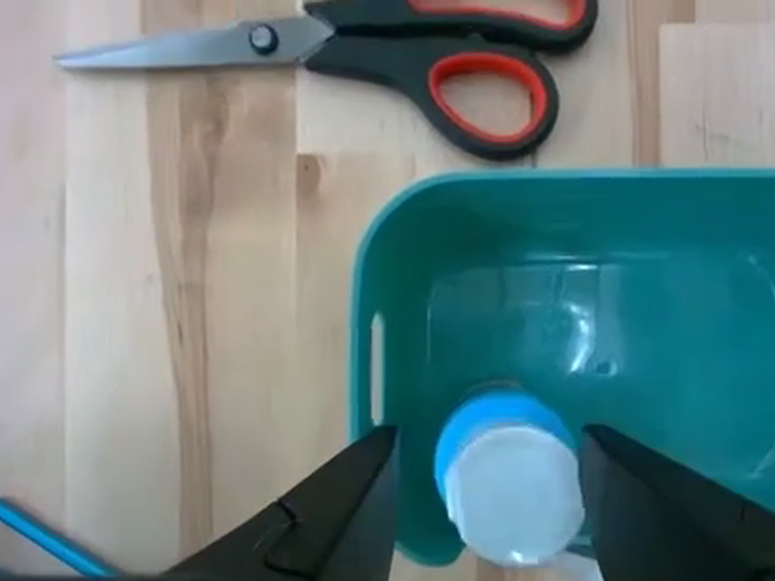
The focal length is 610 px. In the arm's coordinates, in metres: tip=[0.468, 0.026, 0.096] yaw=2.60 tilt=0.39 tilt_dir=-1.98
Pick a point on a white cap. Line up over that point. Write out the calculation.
White cap: pixel (508, 495)
Where the gripper would land: (491, 444)
Error right in the image ≈ 0.003 m
Error up in the image ≈ -0.010 m
Image right, in the arm's axes = (cos(yaw), sin(yaw)) = (cos(2.60), sin(2.60)) = (-0.857, 0.516)
Image up, in the arm's axes = (-sin(yaw), cos(yaw)) = (-0.516, -0.857)
Move = error right × image right + error up × image up = 0.003 × (-0.857, 0.516) + (-0.010) × (-0.516, -0.857) = (0.003, 0.010) m
Target = tip + move = (0.468, 0.026) + (0.003, 0.010) = (0.471, 0.036) m
Length of the move = √(0.003² + 0.010²) = 0.010 m
Lined up already (within 0.02 m)? 0.010 < 0.02, so yes
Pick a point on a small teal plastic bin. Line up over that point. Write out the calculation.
Small teal plastic bin: pixel (654, 182)
Where the gripper would land: (491, 444)
Error right in the image ≈ 0.045 m
Error up in the image ≈ 0.062 m
Image right, in the arm's axes = (cos(yaw), sin(yaw)) = (cos(2.60), sin(2.60)) = (-0.857, 0.516)
Image up, in the arm's axes = (-sin(yaw), cos(yaw)) = (-0.516, -0.857)
Move = error right × image right + error up × image up = 0.045 × (-0.857, 0.516) + 0.062 × (-0.516, -0.857) = (-0.071, -0.030) m
Target = tip + move = (0.468, 0.026) + (-0.071, -0.030) = (0.397, -0.004) m
Length of the move = √((-0.071)² + (-0.030)²) = 0.077 m
Lined up already (within 0.02 m)? 0.077 ≥ 0.02, so no
